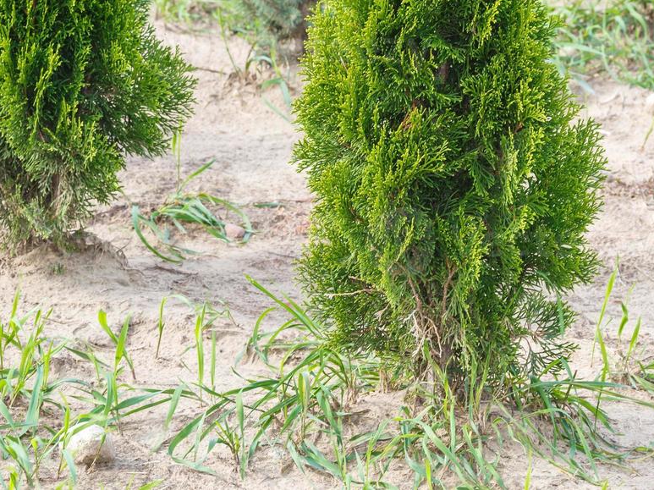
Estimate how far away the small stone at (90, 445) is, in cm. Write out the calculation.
Edges: (65, 448), (113, 448)
Actual size ≈ 11.9 cm
Size in pixels = 113 − 65 = 48 px
Focal length ≈ 2620 px
Distance = focal length × actual size ÷ size in pixels = 2620 × 11.9 ÷ 48 = 649.5 cm
